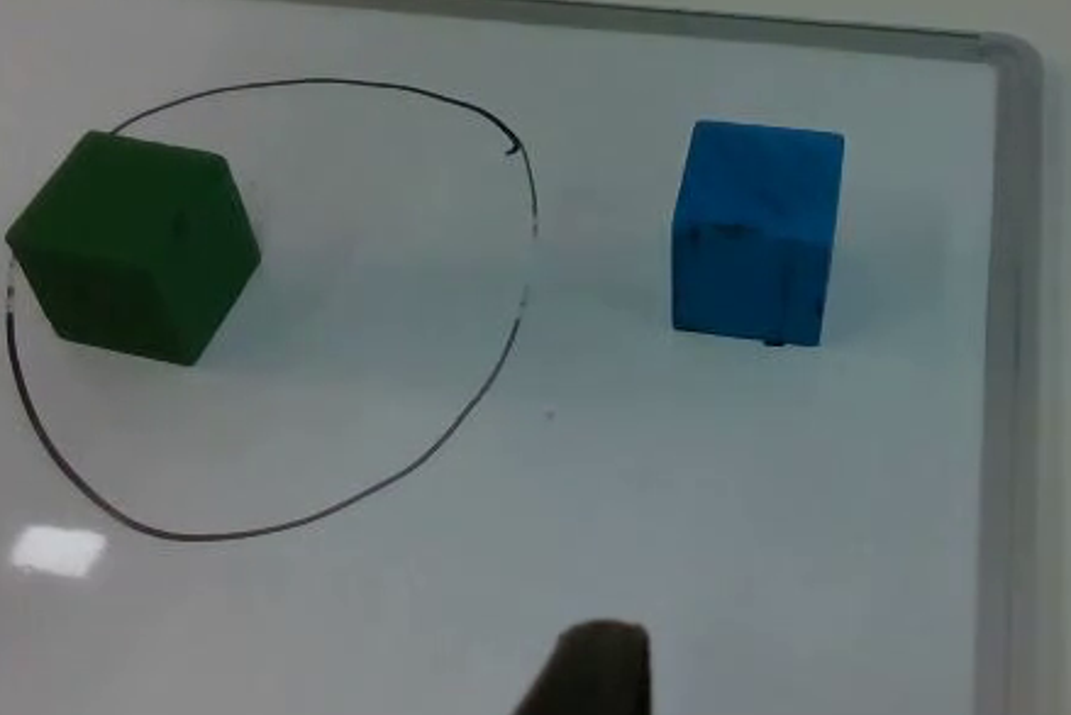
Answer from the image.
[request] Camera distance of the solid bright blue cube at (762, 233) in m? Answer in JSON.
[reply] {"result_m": 0.452}
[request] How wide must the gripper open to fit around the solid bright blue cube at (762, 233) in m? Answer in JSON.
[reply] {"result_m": 0.049}
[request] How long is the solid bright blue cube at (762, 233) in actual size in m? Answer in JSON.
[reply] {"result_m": 0.069}
